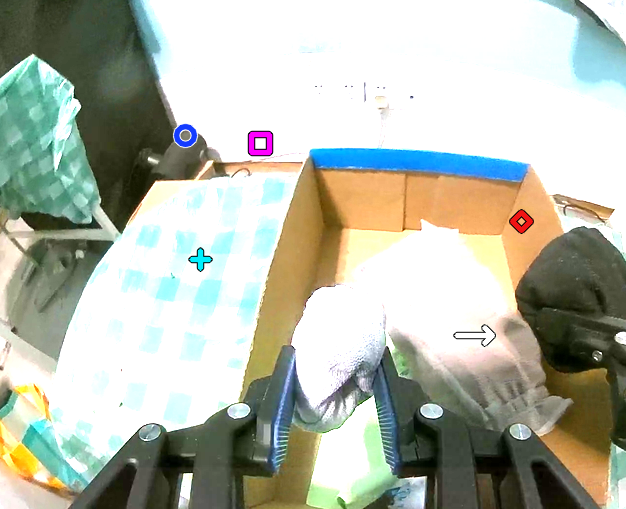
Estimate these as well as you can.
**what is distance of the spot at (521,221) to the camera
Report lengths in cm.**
25.8

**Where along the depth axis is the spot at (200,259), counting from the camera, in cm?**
36.9

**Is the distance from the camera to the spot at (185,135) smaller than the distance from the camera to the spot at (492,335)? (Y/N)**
N

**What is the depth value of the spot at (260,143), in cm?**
96.8

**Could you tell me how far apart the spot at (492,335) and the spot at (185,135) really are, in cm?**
101.2

